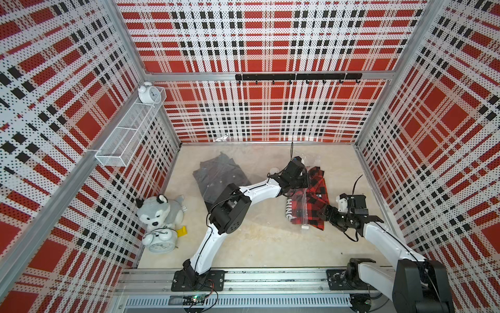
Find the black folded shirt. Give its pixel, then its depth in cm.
(214, 172), 102.1 cm
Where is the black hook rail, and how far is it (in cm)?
(273, 77), 90.4 cm
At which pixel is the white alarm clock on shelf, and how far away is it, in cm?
(148, 93), 81.0 cm
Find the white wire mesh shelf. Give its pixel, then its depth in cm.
(120, 146), 70.7 cm
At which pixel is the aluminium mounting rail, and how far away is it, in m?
(238, 281), 0.760 m
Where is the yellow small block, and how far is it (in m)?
(183, 231), 0.859 m
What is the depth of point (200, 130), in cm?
121.8
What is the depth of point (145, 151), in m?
0.940
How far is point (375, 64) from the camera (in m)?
0.892
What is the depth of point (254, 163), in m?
1.127
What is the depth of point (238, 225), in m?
0.596
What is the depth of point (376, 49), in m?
0.843
